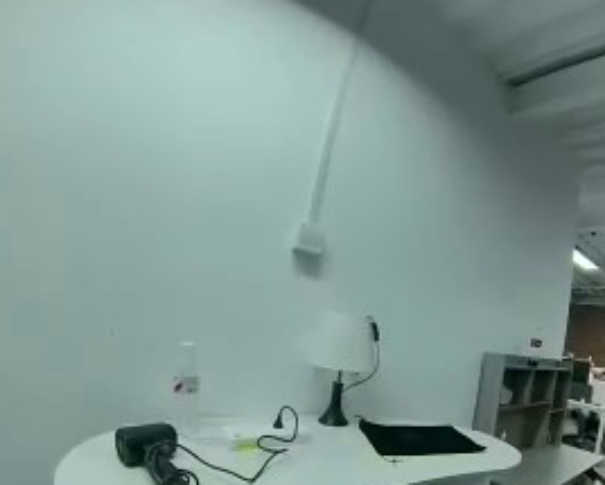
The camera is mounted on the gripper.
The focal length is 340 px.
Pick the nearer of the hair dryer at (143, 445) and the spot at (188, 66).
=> The hair dryer at (143, 445)
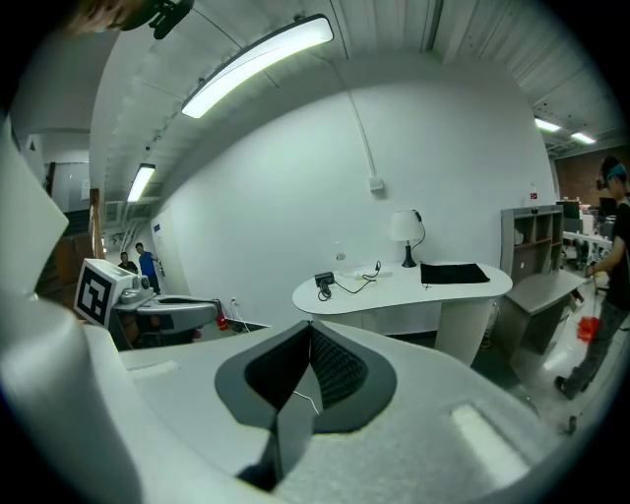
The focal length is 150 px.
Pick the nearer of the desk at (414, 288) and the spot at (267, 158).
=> The desk at (414, 288)
